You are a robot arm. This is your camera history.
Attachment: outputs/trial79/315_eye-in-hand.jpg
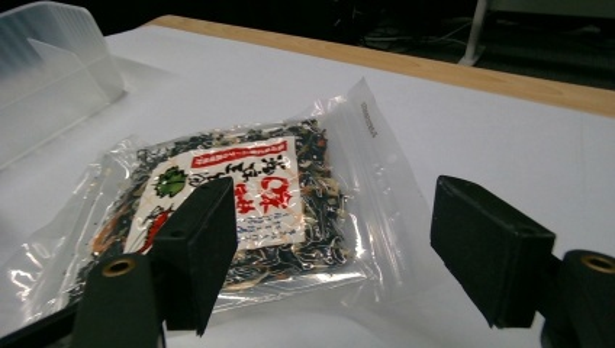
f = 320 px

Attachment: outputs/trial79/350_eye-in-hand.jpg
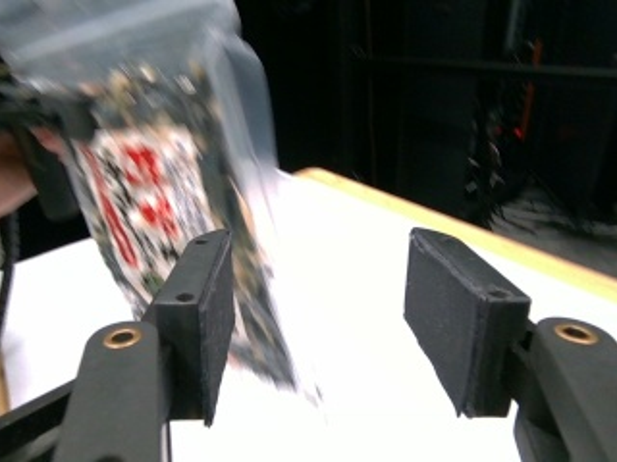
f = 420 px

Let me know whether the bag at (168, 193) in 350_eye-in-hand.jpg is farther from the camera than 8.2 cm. yes
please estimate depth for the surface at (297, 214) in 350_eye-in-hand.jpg 62 cm
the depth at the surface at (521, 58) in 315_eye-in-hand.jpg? 150 cm
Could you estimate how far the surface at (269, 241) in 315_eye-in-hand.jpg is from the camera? 19 cm
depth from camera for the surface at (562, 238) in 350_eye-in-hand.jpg 181 cm
